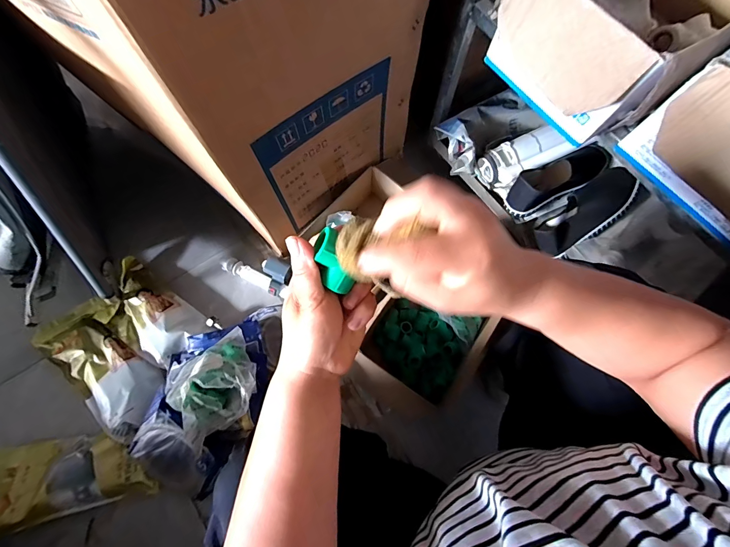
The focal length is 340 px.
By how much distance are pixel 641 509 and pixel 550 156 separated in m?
0.796

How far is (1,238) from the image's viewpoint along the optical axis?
2.146ft

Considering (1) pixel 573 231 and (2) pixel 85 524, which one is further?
(1) pixel 573 231

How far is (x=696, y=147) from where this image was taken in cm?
40.1

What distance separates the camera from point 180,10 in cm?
32.9

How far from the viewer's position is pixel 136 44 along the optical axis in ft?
1.085

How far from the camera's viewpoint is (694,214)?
1.532 ft

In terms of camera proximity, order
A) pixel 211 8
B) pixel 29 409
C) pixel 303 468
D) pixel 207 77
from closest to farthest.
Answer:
1. pixel 303 468
2. pixel 211 8
3. pixel 207 77
4. pixel 29 409

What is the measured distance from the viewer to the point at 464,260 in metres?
0.199

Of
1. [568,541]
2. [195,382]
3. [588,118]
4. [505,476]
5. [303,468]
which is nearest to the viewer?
[568,541]

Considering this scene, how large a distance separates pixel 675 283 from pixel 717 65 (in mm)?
503

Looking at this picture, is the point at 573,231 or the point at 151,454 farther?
the point at 573,231

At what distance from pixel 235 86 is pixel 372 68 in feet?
0.835

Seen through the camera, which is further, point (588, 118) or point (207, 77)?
point (588, 118)

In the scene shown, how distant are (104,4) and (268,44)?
171 millimetres

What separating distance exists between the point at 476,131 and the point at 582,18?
17.98 inches

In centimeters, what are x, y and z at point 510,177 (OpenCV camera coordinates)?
(35.2, -23.3, 82.2)

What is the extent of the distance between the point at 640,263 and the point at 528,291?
0.676 m

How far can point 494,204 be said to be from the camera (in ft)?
2.848

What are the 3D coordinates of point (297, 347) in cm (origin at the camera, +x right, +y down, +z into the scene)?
(-5.3, 5.8, 26.6)

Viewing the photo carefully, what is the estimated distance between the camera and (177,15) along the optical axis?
0.331 m

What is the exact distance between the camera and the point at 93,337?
2.491 feet

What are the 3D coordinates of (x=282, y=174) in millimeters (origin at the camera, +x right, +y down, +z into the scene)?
(-153, -185, 633)
